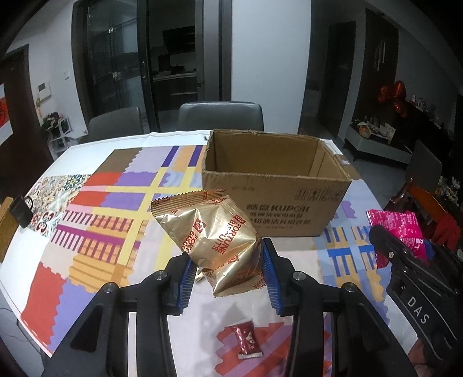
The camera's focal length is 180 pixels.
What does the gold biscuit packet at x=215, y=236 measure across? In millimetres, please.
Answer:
39 mm
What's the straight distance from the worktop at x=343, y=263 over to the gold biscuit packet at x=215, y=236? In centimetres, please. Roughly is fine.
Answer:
32 cm
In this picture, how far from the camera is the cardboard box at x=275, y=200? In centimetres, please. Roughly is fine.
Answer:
26 cm
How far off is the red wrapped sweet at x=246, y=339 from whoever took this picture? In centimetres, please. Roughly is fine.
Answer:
19 cm
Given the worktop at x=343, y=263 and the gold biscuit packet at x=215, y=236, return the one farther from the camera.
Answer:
the worktop
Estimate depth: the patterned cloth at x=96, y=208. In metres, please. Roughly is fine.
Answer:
0.38 m
